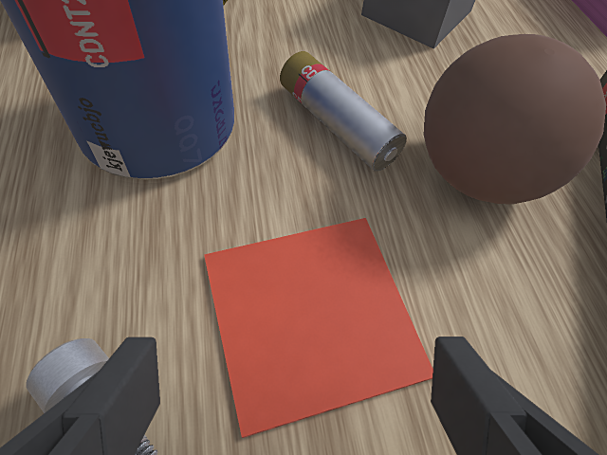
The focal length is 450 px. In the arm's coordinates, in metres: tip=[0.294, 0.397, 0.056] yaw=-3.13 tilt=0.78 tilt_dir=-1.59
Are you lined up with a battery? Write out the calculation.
Battery: at (342, 111)
Where the gripper would land if lowered vertically: (292, 402)
Gap right in the image: about 0.021 m
Gap up in the image: about 0.122 m
Image right, in the arm's axes = (cos(yaw), sin(yaw)) = (cos(-3.13), sin(-3.13)) = (-1.000, -0.012)
Image up, in the arm's axes = (-sin(yaw), cos(yaw)) = (0.012, -1.000)
Move = gap right * image right + gap up * image up = 0.021 * (-1.000, -0.012) + 0.122 * (0.012, -1.000) = (-0.020, -0.122) m
New position = tip + move = (0.294, 0.397) + (-0.020, -0.122) = (0.274, 0.275) m
Distance to move = sqrt((-0.020)^2 + (-0.122)^2) = 0.124 m
Lined up (within 0.02 m)? 0.124 >= 0.02, so no
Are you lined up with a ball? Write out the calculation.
Ball: at (514, 118)
Where the gripper would land if lowered vertically: (292, 402)
Gap right in the image: about 0.074 m
Gap up in the image: about 0.081 m
Image right, in the arm's axes = (cos(yaw), sin(yaw)) = (cos(-3.13), sin(-3.13)) = (-1.000, -0.012)
Image up, in the arm's axes = (-sin(yaw), cos(yaw)) = (0.012, -1.000)
Move = gap right * image right + gap up * image up = 0.074 * (-1.000, -0.012) + 0.081 * (0.012, -1.000) = (-0.073, -0.082) m
New position = tip + move = (0.294, 0.397) + (-0.073, -0.082) = (0.221, 0.315) m
Distance to move = sqrt((-0.073)^2 + (-0.082)^2) = 0.110 m
Lined up (within 0.02 m)? 0.110 >= 0.02, so no
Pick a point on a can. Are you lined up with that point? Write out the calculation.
Can: at (135, 79)
Where the gripper would land if lowered vertically: (292, 402)
Gap right in the image: about -0.056 m
Gap up in the image: about 0.093 m
Image right, in the arm's axes = (cos(yaw), sin(yaw)) = (cos(-3.13), sin(-3.13)) = (-1.000, -0.012)
Image up, in the arm's axes = (-sin(yaw), cos(yaw)) = (0.012, -1.000)
Move = gap right * image right + gap up * image up = -0.056 * (-1.000, -0.012) + 0.093 * (0.012, -1.000) = (0.057, -0.092) m
New position = tip + move = (0.294, 0.397) + (0.057, -0.092) = (0.351, 0.305) m
Distance to move = sqrt(0.057^2 + (-0.092)^2) = 0.108 m
Lined up (within 0.02 m)? 0.108 >= 0.02, so no
